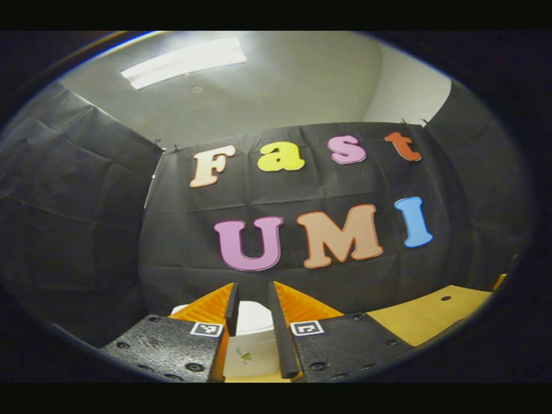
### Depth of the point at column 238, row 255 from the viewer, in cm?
Its depth is about 75.0 centimeters.

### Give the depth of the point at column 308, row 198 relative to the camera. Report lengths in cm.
Depth: 75.6 centimeters.

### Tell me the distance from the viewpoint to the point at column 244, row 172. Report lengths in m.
Depth: 0.866 meters.

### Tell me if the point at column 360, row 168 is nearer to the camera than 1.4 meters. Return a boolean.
true

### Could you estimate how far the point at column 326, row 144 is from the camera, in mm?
866 millimeters or so.

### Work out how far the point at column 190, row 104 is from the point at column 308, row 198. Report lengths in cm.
Roughly 162.8 centimeters.

